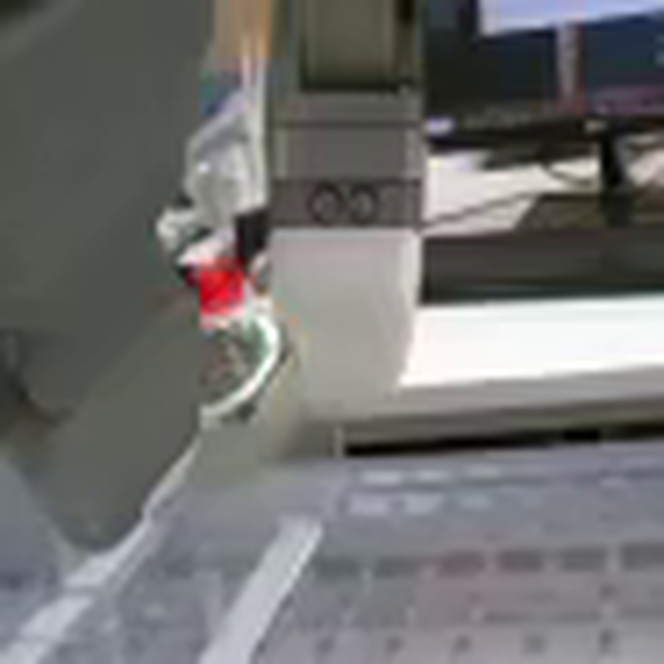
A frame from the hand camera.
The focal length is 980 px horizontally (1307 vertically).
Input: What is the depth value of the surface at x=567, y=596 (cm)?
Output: 35.0
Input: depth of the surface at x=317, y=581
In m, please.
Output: 0.397
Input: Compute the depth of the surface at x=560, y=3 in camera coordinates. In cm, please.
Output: 104.3
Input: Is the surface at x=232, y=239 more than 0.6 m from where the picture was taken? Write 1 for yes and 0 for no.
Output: 1
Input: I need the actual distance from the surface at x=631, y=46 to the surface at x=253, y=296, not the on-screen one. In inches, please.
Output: 18.0
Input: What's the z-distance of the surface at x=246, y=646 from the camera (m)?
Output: 0.352
